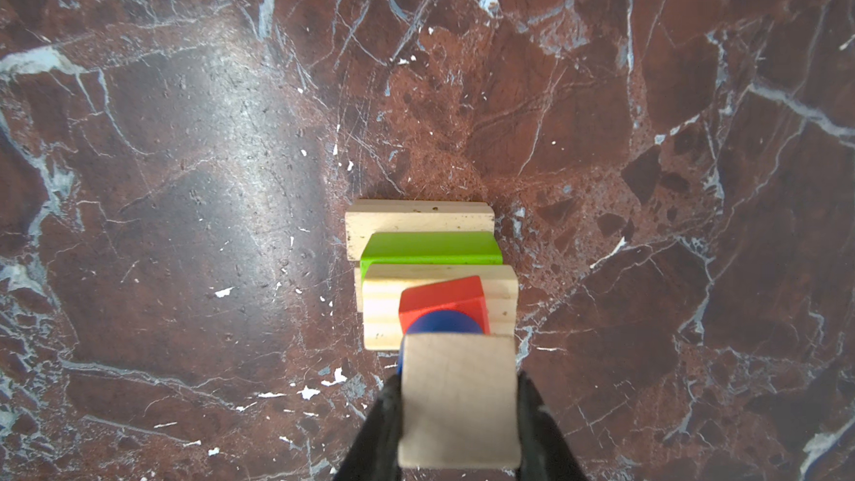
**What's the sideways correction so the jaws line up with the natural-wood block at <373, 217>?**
left 3.8 cm

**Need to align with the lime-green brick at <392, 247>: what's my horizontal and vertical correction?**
left 2.5 cm / up 0.4 cm

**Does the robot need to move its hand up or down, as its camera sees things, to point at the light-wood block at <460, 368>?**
up

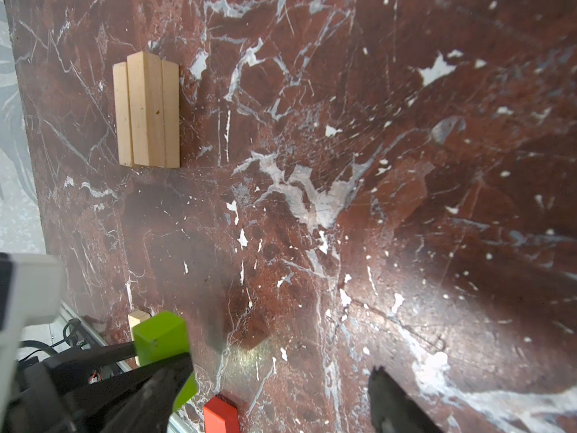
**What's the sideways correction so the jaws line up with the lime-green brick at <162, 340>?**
left 7.4 cm

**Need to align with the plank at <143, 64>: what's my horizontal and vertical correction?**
left 8.6 cm / up 9.9 cm

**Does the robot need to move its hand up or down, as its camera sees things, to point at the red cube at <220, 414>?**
down

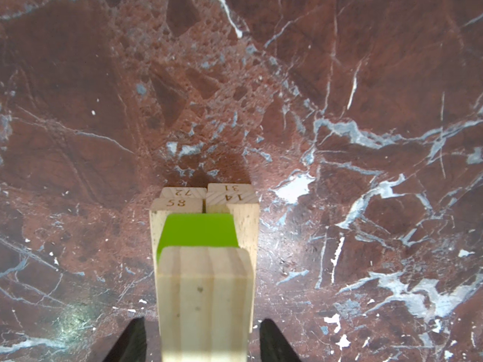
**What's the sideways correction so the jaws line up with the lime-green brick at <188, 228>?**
left 0.6 cm

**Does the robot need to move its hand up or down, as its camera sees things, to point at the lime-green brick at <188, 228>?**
up

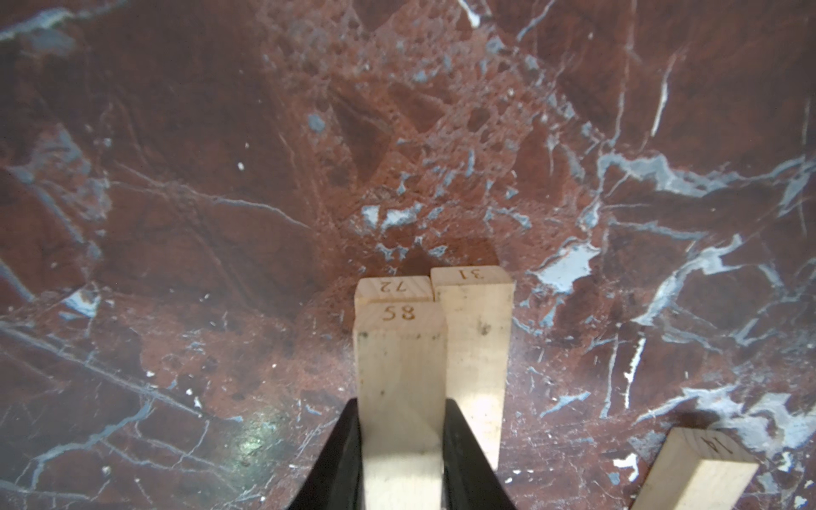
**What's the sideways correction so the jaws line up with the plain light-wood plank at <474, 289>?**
right 2.2 cm

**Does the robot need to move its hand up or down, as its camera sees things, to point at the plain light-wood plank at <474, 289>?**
up

